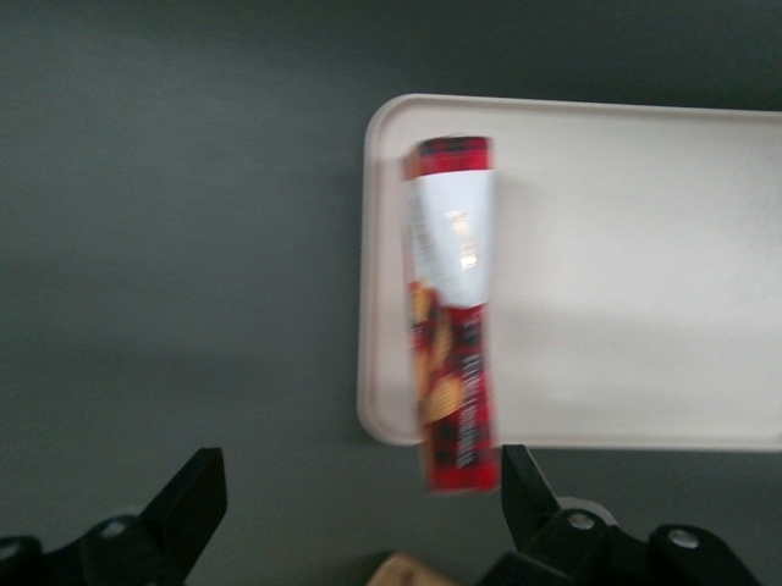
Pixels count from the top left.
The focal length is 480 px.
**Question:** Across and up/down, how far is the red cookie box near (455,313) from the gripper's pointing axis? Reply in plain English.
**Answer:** Move 4.6 cm right and 2.9 cm up.

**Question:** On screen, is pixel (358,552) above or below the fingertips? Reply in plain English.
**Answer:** In the photo, pixel (358,552) is below the fingertips.

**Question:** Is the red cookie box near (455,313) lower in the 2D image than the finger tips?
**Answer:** No.

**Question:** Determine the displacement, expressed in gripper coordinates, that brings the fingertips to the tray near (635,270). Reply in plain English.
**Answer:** You'd move 20.1 cm right, 4.0 cm up and 21.1 cm forward.

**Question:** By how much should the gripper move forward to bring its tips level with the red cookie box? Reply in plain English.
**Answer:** Around 10.1 cm forward.

